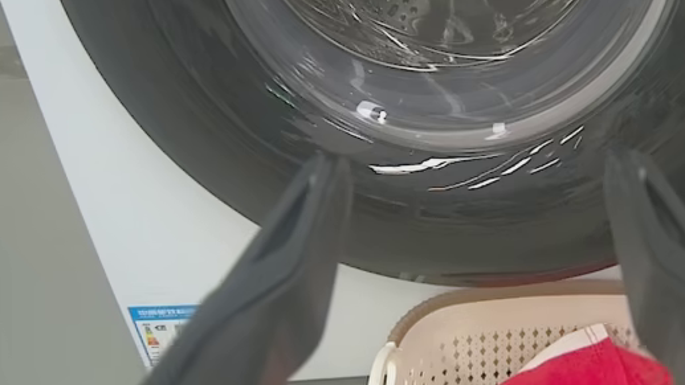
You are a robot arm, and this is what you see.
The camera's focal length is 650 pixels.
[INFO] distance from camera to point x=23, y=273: 83.6 centimeters
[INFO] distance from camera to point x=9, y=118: 110.8 centimeters
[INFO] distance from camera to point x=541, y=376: 55.1 centimeters
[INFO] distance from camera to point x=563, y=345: 58.0 centimeters
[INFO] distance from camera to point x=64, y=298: 80.1 centimeters
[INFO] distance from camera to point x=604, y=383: 54.4 centimeters
